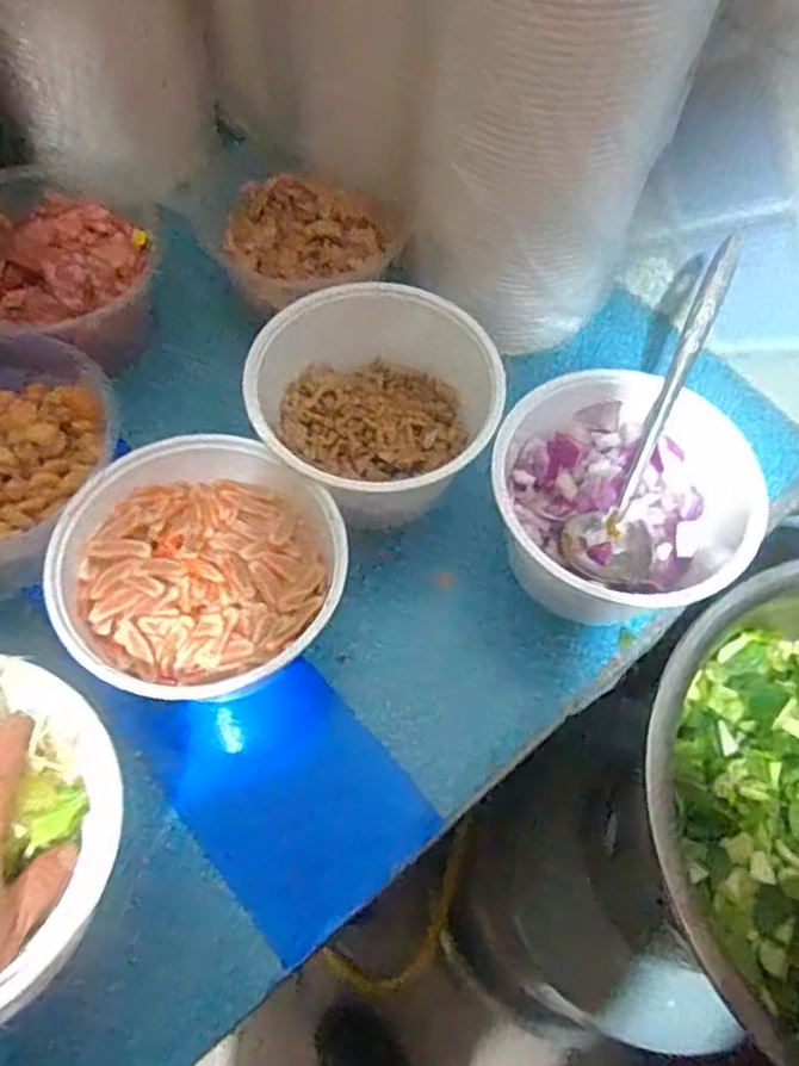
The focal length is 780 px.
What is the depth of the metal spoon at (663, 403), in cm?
52.4
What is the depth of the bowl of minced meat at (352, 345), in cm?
55.7
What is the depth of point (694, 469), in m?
0.483
